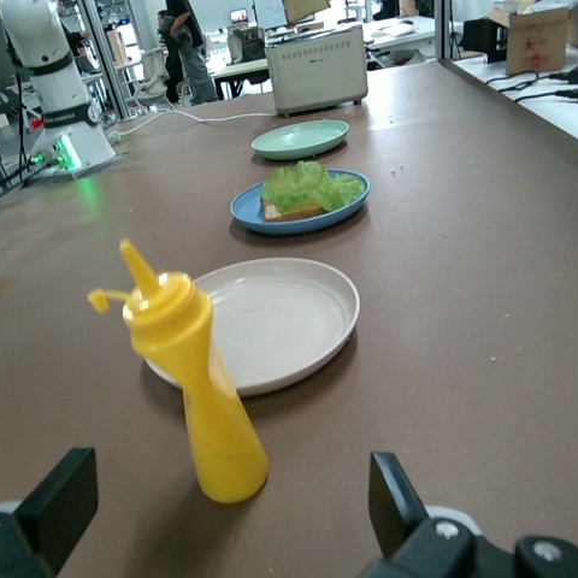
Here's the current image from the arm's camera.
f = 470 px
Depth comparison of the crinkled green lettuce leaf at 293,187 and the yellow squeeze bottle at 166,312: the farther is the crinkled green lettuce leaf.
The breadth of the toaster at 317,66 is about 0.240 metres.
